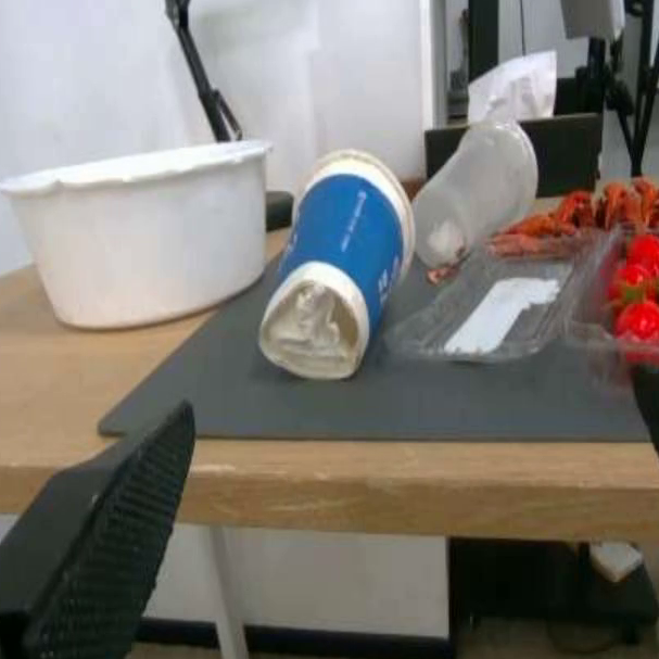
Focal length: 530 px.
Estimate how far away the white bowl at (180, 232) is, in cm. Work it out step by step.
Real size ≈ 18.7 cm
Endpoints: (34, 257), (264, 219)
Size in pixels = √((264 − 34)² + (257 − 219)²) = 233 px
Depth = focal length × real size / size in pixels = 530 × 18.7 / 233 = 42.5 cm
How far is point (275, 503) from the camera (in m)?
0.24
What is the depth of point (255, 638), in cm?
120.6
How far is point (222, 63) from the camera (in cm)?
85.7
